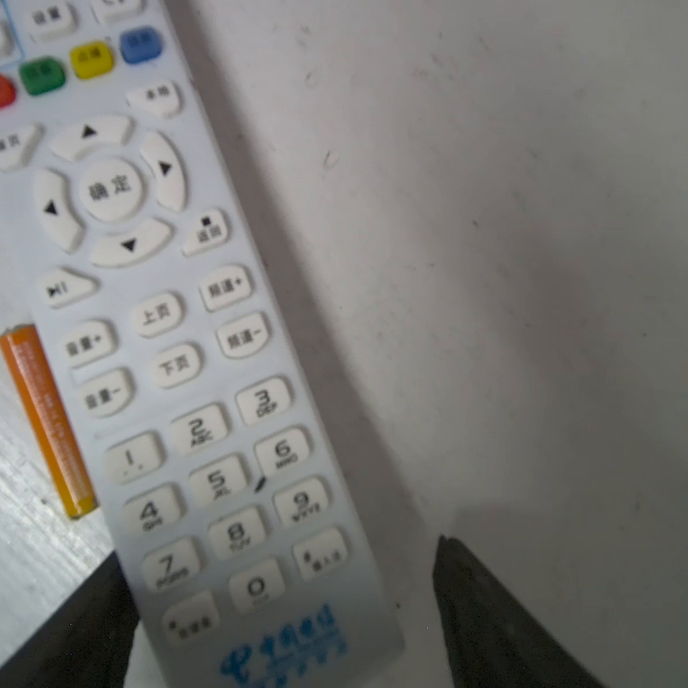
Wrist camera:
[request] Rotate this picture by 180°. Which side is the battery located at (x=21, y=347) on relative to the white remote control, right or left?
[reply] right
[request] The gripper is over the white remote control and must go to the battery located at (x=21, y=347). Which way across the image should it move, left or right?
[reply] left
